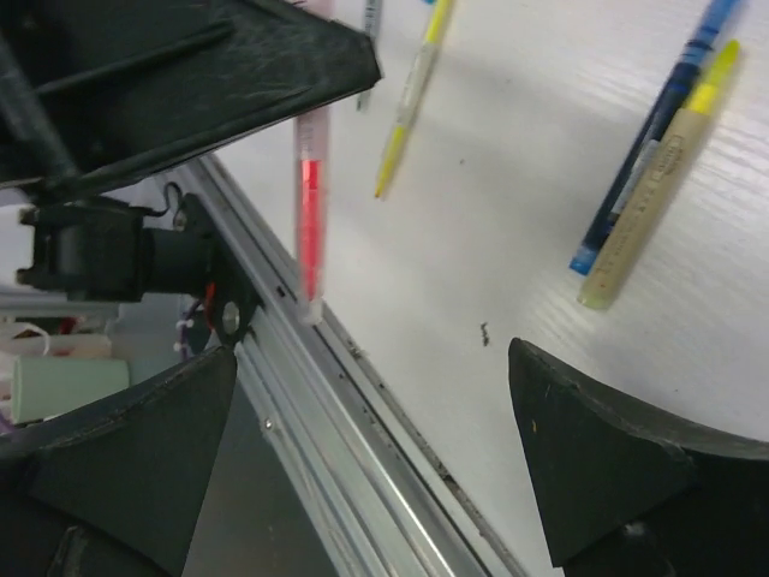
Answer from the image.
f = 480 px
The along-axis distance from the fingertips to the blue pen at (685, 75) works out to 3.4 in.
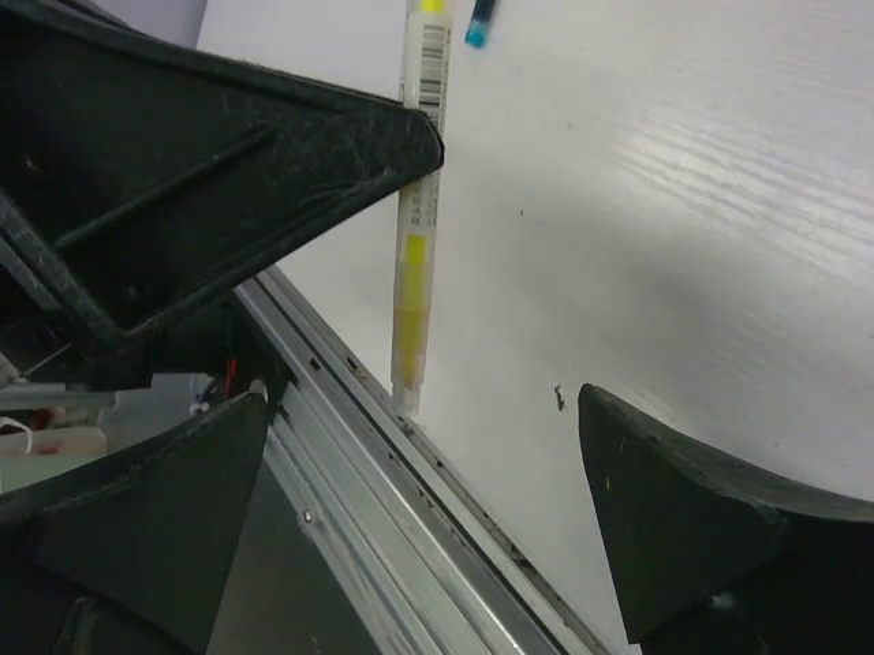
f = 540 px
The along-axis distance from the fingertips to the blue pen at (478, 30) works out to 8.8 in.
